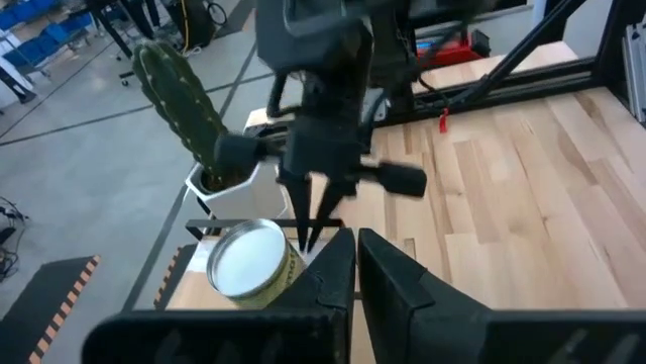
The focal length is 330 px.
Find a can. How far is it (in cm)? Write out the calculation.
Position in the image: (254, 264)
Edge pixels: (223, 293), (282, 234)
Apparent span = √((282 − 223)² + (293 − 234)²) = 83 px
Real span ≈ 6.0 cm
Depth = focal length × real span ÷ apparent span = 330 × 6.0 ÷ 83 = 23.9 cm
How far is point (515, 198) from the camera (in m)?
0.489
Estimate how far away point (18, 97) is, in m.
4.999
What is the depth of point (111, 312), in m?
1.696
